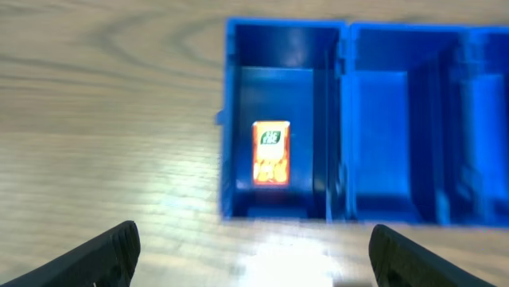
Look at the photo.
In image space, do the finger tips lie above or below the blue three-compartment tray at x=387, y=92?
below

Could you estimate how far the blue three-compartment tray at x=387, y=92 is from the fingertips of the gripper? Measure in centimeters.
25

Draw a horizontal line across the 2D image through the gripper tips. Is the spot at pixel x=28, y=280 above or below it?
below

